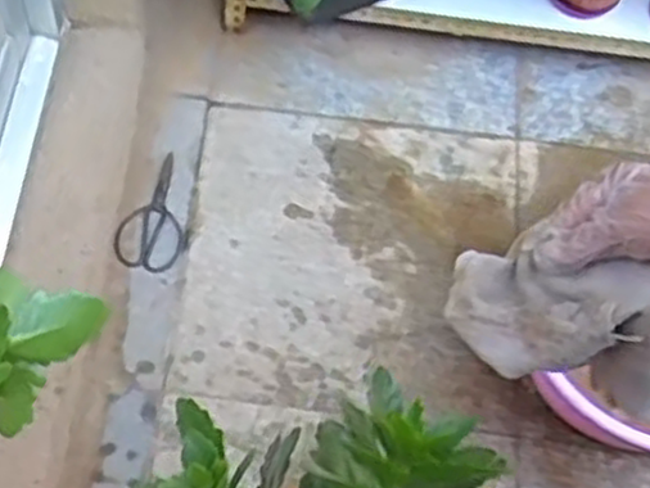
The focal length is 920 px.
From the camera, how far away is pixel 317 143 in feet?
4.610

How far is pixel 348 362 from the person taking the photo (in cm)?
125.3

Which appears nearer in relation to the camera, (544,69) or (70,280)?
(70,280)

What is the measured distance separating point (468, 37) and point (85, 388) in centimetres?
77.5

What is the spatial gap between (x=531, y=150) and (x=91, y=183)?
64.8cm

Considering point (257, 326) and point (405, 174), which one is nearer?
point (257, 326)

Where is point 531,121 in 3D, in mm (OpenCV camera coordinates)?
(310, -184, 1464)

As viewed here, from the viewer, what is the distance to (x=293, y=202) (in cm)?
136.5

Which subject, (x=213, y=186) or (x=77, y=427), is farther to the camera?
(x=213, y=186)

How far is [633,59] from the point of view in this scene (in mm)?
1468

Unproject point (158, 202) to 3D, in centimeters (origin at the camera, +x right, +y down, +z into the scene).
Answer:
(-24.1, -6.1, 132.4)

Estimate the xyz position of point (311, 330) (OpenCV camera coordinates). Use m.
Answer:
(-0.019, 0.120, 1.267)

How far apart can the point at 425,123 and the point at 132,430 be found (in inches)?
25.37

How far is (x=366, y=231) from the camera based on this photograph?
1.347 m

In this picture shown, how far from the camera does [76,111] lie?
4.278 feet

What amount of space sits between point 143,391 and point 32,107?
43.0cm

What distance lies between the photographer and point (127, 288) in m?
1.239

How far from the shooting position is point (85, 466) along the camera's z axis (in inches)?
44.81

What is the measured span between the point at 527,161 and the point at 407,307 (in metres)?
0.300

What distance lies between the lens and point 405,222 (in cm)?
136.0

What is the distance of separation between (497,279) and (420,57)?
2.928 feet
